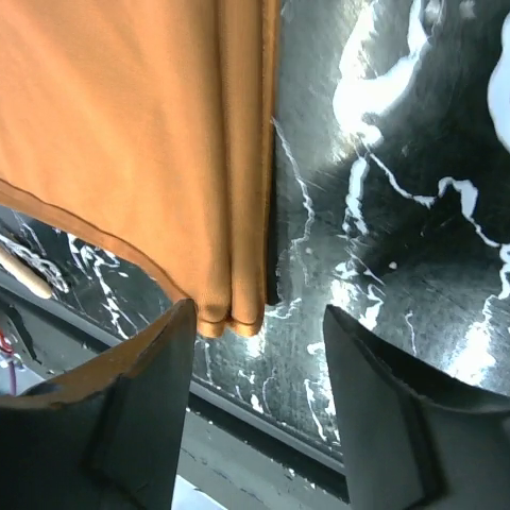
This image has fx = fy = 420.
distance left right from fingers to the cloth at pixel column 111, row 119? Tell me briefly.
6.0 cm to the left, more or less.

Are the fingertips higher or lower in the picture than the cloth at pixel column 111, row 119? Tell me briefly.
The fingertips are lower in the picture.

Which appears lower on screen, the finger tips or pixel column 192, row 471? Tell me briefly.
In the photo, pixel column 192, row 471 appears lower than the finger tips.

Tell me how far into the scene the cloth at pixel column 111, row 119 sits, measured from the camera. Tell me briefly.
About 17.3 cm from the camera.

